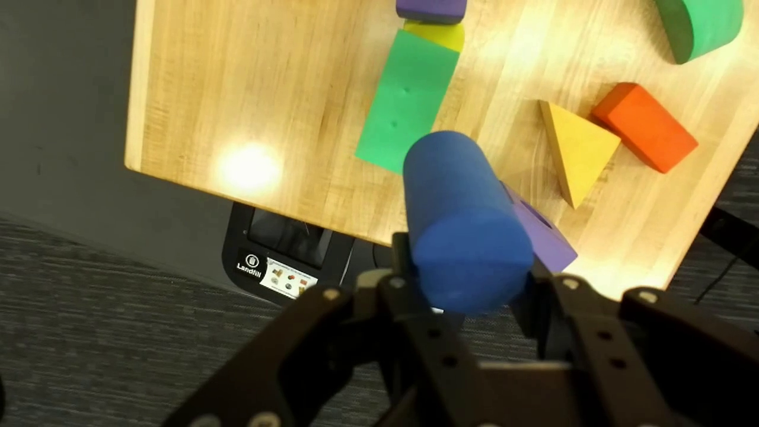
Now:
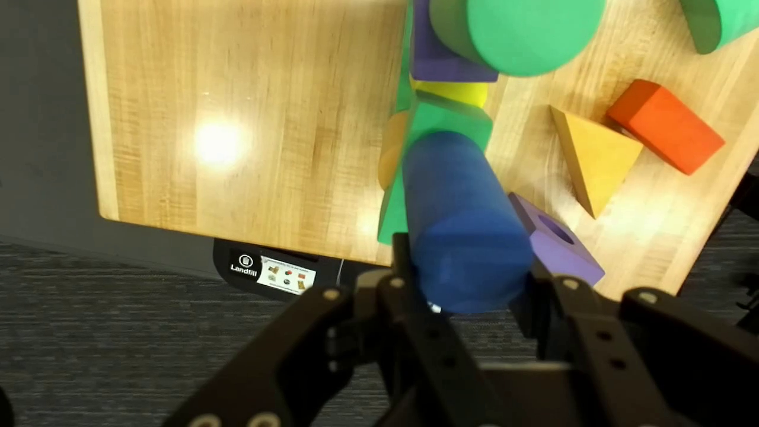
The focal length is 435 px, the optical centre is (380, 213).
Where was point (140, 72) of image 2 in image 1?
[181, 37]
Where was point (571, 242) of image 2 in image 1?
[550, 228]
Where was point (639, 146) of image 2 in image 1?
[617, 139]
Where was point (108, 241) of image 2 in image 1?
[127, 238]
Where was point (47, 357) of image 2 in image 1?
[48, 347]
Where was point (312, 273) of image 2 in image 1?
[314, 280]
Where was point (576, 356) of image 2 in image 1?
on the gripper
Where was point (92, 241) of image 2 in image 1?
[112, 236]
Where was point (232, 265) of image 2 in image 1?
[239, 264]
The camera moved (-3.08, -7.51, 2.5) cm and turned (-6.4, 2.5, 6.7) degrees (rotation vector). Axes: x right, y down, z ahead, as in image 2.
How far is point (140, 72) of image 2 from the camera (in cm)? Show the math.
Match in image 1: (181, 37)
Lens distortion: small
Without the rotation = (181, 37) rotated by (6.4, -2.5, -6.7) degrees = (123, 1)
Disparity in y = 1 - 72 = -71 px
Pixels from centre = 1 - 213 = -212 px
Depth = (focal length * move down - pixels from centre * move ahead) / disparity = (435 * (-7.51) - (-212) * 2.5) / (-71) = (-3266.85 - (-530)) / (-71) = -2736.85 / (-71) = 38.5 cm
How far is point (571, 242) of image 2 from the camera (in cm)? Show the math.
Match in image 1: (550, 228)
Lens distortion: small
Without the rotation = (550, 228) rotated by (6.4, -2.5, -6.7) degrees = (527, 161)
Disparity in y = 161 - 242 = -81 px
Pixels from centre = 161 - 213 = -52 px
Depth = (focal length * move down - pixels from centre * move ahead) / disparity = (435 * (-7.51) - (-52) * 2.5) / (-81) = (-3266.85 - (-130)) / (-81) = -3136.85 / (-81) = 38.7 cm
